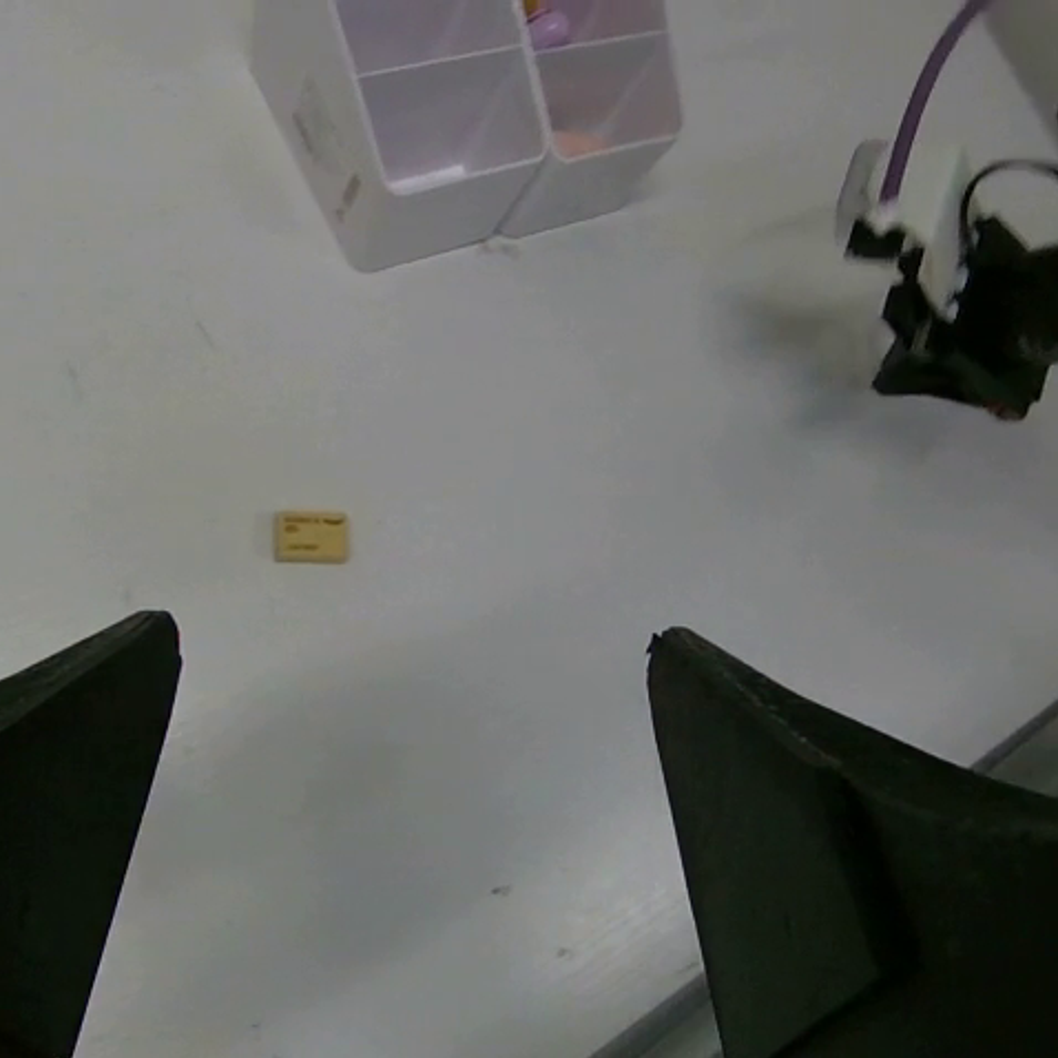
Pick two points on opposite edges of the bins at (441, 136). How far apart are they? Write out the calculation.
Actual size ≈ 21.4 cm
Endpoints: (284, 136), (676, 136)
Size in pixels = 676 − 284 = 392 px
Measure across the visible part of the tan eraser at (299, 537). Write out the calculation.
Actual size ≈ 3.4 cm
Endpoints: (273, 537), (348, 537)
Size in pixels = 348 − 273 = 75 px
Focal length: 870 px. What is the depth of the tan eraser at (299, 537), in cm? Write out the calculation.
Distance = focal length × actual size / size in pixels = 870 × 3.4 / 75 = 39.4 cm
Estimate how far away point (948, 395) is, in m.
0.494
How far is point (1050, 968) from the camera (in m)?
0.055
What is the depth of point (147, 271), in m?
0.418
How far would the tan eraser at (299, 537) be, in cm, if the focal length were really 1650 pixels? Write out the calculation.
Distance = focal length × actual size / size in pixels = 1650 × 3.4 / 75 = 74.8 cm
